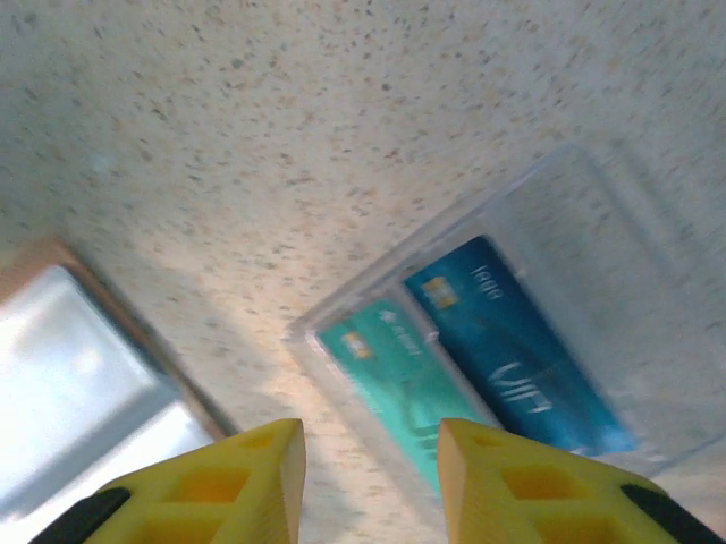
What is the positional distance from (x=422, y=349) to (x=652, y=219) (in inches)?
4.98

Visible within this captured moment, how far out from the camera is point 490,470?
6.8 centimetres

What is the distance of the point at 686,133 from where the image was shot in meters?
0.191

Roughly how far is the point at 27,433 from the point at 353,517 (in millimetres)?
139

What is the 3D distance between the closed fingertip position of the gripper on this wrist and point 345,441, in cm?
10.7

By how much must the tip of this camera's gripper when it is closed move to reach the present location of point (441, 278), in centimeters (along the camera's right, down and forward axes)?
(2.4, -3.4, 5.6)

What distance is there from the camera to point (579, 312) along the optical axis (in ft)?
0.634

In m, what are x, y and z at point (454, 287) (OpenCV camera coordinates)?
(0.030, 0.004, 0.147)

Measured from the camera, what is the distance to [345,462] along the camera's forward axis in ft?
0.634

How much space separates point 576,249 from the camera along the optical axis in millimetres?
192

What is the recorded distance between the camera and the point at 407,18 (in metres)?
0.185

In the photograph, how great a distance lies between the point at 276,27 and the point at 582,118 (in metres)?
0.136

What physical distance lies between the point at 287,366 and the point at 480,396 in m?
0.081

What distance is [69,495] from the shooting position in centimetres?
18.0

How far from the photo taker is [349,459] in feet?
0.633

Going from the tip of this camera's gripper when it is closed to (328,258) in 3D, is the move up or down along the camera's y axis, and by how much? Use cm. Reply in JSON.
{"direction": "up", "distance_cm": 4.2}

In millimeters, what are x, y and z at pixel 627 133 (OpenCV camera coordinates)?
(114, -62, 190)

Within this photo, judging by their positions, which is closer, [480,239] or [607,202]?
[480,239]

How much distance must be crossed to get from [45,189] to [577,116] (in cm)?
22.7

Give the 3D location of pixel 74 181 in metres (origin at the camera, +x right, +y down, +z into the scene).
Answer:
(-0.121, -0.040, 0.184)

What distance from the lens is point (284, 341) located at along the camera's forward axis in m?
0.190

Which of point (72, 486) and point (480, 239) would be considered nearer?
point (480, 239)

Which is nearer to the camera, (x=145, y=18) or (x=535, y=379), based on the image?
(x=535, y=379)

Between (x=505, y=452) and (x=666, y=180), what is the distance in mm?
176

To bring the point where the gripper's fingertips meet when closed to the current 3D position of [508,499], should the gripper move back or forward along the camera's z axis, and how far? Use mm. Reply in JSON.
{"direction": "back", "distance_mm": 33}
